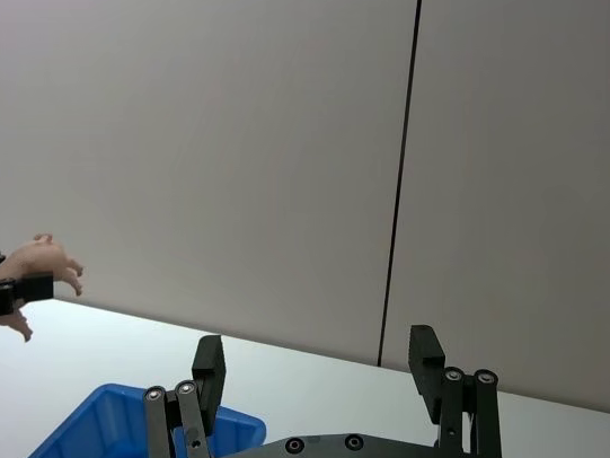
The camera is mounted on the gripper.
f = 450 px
Tell me the distance between the camera and the surface at (86, 440). (in mm) Just the number.
Answer:
413
Which of the surface at (238, 107) and the surface at (60, 235) is at the greater distance from the camera?
Answer:
surface at (60, 235)
Measure how far the surface at (7, 267) and the surface at (386, 256) are from each other. (in mm) Just the number.
Answer:
376
Now find how far the surface at (86, 440) is from the surface at (8, 89). (in mm) Just the number.
Answer:
457
Tell me the distance between the camera and the surface at (7, 267). (in mm) Just the number.
Answer:
301
Range to the surface at (386, 256)? (in mm) Just the number.
Answer:
528
what's the real distance the surface at (238, 107) to the surface at (273, 257)
(in mm) Just the number.
Answer:
190
